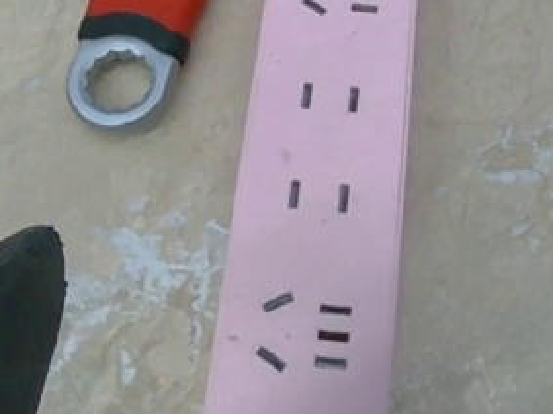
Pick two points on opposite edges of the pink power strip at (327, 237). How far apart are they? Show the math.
True span: about 4.3 cm
Opposite edges: (231, 229), (400, 244)
Apparent span = sqrt((400 - 231)^2 + (244 - 229)^2) = 170 px
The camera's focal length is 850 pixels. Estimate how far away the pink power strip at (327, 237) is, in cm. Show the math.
Depth = focal length * true span / apparent span = 850 * 4.3 / 170 = 21.5 cm
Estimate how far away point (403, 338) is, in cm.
23.3
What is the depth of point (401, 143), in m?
0.227
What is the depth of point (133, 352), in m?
0.232
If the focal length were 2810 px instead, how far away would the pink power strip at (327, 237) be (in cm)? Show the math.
Depth = focal length * true span / apparent span = 2810 * 4.3 / 170 = 71.1 cm
